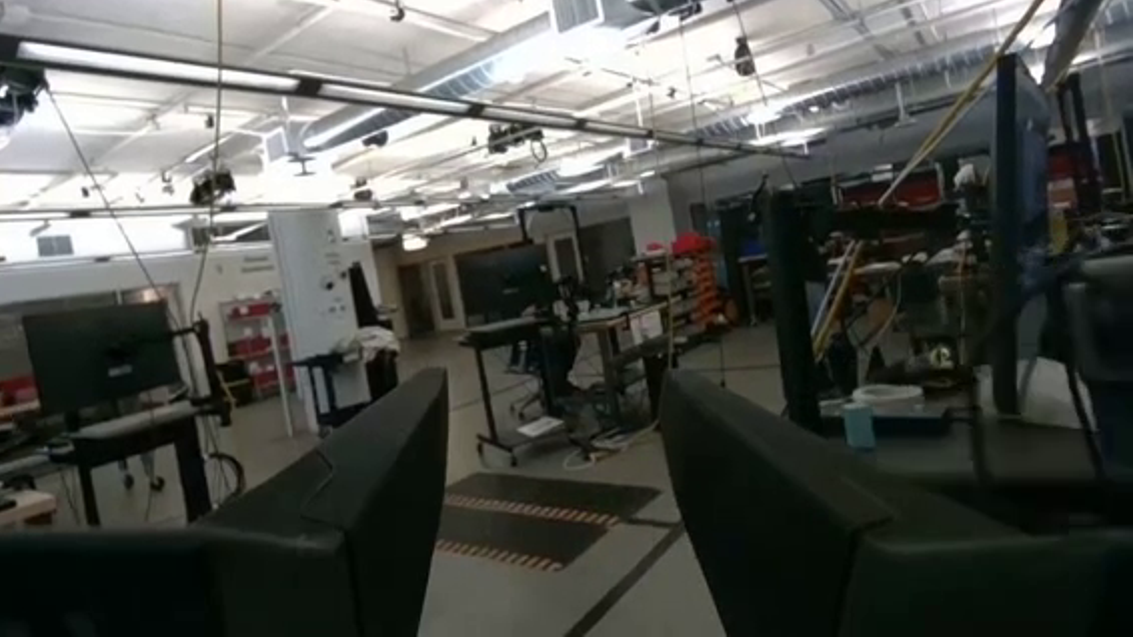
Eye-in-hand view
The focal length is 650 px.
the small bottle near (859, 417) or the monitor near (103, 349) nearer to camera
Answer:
small bottle
